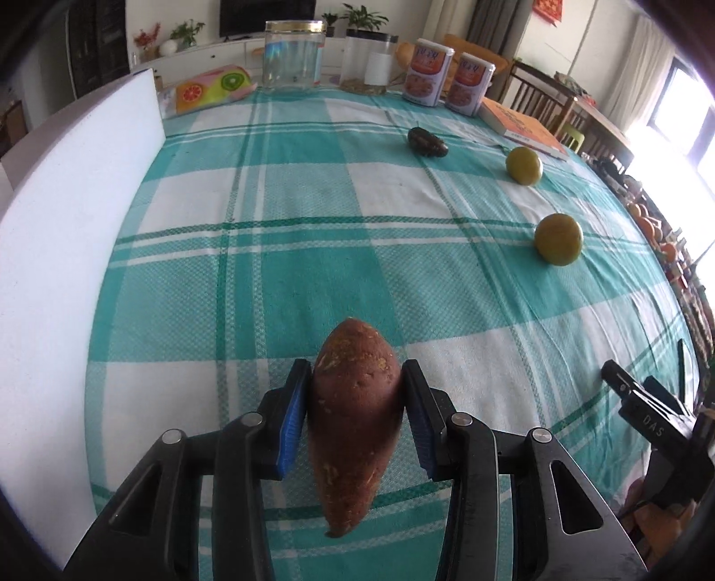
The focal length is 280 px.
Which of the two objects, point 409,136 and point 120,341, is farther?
point 409,136

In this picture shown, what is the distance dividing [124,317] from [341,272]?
142 mm

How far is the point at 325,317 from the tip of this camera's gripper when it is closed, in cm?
3.4

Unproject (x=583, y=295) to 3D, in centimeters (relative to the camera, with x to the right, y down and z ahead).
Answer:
(22.5, -0.1, 20.0)

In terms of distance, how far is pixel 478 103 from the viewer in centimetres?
37.0

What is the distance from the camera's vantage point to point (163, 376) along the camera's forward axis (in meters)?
0.116

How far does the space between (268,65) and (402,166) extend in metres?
0.279

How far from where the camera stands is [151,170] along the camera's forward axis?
200 millimetres

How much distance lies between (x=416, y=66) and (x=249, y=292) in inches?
17.05

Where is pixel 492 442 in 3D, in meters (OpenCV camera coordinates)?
(0.039, 0.041, 0.063)

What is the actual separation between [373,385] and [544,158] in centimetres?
53.6

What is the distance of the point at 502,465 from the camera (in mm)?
62

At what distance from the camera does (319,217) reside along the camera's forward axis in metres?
0.189

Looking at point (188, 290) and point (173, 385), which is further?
point (188, 290)

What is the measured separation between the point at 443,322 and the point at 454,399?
4.7 centimetres

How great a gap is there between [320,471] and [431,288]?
126mm

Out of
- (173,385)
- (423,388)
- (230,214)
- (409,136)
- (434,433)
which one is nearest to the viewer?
(434,433)

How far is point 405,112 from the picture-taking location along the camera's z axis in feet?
1.105

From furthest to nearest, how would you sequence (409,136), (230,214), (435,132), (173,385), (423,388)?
(435,132) → (409,136) → (230,214) → (173,385) → (423,388)

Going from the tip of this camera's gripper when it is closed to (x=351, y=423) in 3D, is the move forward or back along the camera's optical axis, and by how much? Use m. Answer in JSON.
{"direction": "back", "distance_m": 0.043}

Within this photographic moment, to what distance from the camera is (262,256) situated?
0.543 feet

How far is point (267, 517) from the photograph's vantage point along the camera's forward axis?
0.302 feet

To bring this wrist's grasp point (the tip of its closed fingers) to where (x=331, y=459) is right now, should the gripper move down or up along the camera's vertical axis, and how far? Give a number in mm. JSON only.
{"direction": "down", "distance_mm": 22}

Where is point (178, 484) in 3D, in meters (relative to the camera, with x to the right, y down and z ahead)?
(-0.044, 0.047, 0.046)

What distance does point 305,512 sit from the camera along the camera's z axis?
96 mm

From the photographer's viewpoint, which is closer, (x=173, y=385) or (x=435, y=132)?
(x=173, y=385)

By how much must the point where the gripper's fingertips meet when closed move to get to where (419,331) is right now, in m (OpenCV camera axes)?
(0.038, -0.015, 0.023)
